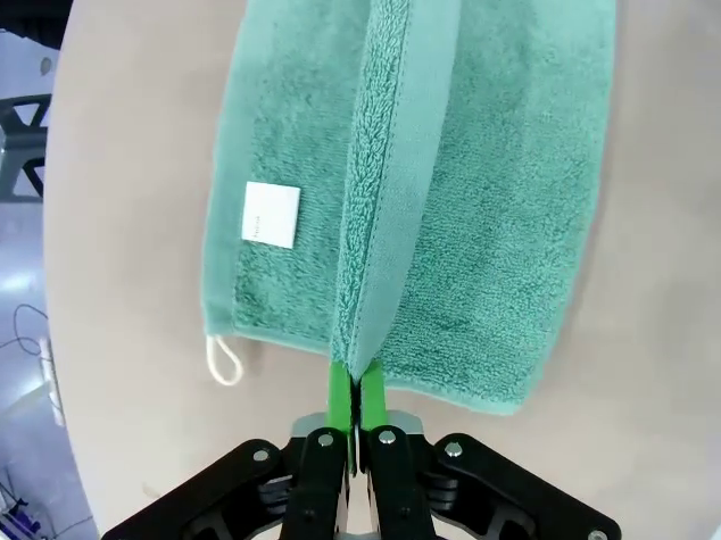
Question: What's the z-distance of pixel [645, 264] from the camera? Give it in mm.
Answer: 177 millimetres

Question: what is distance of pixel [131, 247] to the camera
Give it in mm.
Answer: 231 millimetres

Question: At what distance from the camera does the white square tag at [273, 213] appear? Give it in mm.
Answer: 205 millimetres

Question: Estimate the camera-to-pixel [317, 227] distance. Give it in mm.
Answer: 202 millimetres

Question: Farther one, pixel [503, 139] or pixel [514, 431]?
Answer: pixel [514, 431]

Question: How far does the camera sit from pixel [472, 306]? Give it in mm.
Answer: 195 millimetres

